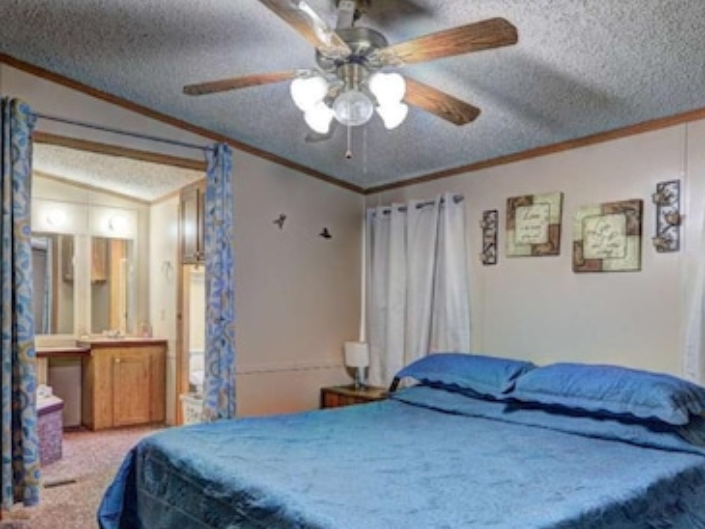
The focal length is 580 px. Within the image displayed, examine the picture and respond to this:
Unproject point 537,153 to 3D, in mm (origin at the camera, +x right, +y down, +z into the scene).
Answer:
(1193, -701, 3808)

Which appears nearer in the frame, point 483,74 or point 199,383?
point 483,74

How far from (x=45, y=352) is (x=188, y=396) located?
1321 mm

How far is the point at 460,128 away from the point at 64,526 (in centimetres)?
327

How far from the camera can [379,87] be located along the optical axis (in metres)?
2.16

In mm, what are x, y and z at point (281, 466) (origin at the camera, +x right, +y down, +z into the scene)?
(-271, 767, 2131)

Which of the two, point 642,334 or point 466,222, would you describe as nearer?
point 642,334

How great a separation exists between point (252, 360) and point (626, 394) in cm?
265

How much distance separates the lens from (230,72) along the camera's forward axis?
10.7 ft

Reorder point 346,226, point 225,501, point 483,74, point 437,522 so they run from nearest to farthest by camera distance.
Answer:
point 437,522
point 225,501
point 483,74
point 346,226

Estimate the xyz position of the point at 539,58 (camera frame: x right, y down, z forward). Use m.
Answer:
(0.87, -0.94, 2.79)

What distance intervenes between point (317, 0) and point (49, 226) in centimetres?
456

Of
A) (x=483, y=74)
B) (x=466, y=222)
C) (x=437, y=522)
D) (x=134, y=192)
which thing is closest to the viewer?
(x=437, y=522)

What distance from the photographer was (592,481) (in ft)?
6.42

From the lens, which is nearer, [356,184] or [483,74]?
[483,74]

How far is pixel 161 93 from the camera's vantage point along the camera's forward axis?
12.1ft

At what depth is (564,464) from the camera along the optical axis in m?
2.19

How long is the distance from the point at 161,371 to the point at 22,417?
106 inches

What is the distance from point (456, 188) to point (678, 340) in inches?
74.0

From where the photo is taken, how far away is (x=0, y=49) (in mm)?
3304

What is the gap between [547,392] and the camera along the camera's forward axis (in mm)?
3038

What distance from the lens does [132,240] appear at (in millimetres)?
6463

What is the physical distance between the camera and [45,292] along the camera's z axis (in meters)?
5.84
